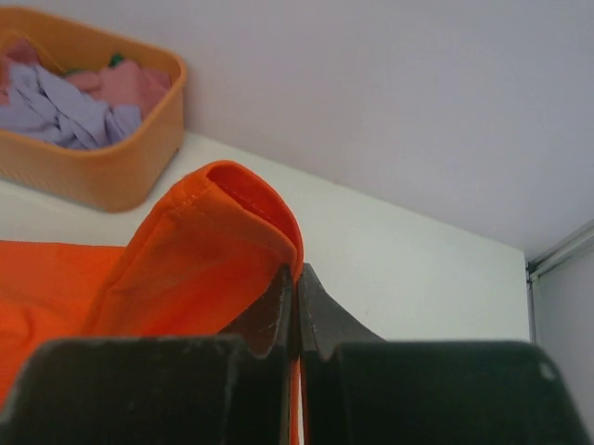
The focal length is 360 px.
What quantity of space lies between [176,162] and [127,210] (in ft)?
0.462

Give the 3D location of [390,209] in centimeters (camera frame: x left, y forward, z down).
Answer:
(-18.8, 73.8, -3.8)

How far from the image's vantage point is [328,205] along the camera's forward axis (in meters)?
0.713

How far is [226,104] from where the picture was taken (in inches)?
26.78

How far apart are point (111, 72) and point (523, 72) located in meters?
0.659

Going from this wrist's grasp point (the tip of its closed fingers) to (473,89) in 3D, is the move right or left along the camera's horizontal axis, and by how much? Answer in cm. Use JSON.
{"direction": "right", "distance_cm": 25.6}

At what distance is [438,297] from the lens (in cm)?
64.1

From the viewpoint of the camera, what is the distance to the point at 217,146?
2.454 ft

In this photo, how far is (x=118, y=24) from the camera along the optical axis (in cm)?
61.9

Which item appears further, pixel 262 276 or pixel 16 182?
pixel 16 182

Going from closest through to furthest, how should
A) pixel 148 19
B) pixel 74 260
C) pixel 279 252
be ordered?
pixel 279 252 < pixel 74 260 < pixel 148 19

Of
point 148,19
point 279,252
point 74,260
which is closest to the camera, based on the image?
point 279,252

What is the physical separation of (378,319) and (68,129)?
22.66 inches

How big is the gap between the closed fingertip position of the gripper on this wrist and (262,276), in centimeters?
1.9

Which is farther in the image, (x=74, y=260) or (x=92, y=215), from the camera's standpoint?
(x=92, y=215)

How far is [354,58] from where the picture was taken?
0.539 m

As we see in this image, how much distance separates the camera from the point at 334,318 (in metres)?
0.089

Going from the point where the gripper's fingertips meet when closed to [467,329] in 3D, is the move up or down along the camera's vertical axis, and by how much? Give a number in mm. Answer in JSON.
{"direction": "down", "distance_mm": 157}

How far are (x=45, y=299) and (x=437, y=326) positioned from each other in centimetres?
59.5

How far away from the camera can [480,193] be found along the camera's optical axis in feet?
2.168

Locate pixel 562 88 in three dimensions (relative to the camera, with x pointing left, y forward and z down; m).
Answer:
(-0.357, 0.483, -0.188)

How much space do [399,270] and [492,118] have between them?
0.291 m

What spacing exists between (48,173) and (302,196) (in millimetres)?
423

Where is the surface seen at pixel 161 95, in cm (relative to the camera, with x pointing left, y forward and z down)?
(24.9, 65.8, -24.1)

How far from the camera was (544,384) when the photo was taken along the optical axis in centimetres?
3.1

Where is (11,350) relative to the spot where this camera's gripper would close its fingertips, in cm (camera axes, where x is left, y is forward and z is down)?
(35.4, 29.6, 13.6)
